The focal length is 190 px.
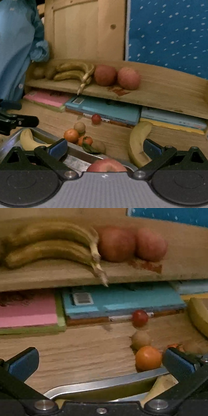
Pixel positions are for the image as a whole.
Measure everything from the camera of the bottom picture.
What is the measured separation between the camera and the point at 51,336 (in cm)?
26.2

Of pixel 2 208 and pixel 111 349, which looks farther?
pixel 2 208

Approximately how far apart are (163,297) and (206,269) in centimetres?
12.3

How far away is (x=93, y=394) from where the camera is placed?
188mm

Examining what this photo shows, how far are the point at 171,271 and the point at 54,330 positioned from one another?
0.220 metres

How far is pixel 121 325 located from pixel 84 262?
0.112 meters

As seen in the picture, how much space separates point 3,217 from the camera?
11.33 inches

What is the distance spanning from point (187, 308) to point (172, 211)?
8.91 inches

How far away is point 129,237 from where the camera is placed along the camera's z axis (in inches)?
11.90

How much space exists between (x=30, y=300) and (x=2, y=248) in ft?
0.310

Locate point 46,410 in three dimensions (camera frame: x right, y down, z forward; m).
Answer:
(-0.019, 0.033, 0.057)

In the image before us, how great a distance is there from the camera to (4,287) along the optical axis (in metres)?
0.242

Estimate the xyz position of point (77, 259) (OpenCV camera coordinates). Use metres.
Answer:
(-0.041, -0.081, 0.293)

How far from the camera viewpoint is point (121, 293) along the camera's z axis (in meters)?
0.328

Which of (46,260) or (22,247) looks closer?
(22,247)

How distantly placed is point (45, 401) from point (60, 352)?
18.5cm

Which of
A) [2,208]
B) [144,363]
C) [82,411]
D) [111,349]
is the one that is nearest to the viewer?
[82,411]

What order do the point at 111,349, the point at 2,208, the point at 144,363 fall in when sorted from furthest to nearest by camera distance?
the point at 2,208 > the point at 111,349 > the point at 144,363

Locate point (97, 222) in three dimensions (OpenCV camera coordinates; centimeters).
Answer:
(-1.2, -15.9, 32.0)

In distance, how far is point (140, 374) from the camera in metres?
0.208

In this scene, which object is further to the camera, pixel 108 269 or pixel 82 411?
pixel 108 269

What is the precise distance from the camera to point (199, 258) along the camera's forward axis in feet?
1.302

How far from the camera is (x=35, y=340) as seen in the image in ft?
0.825
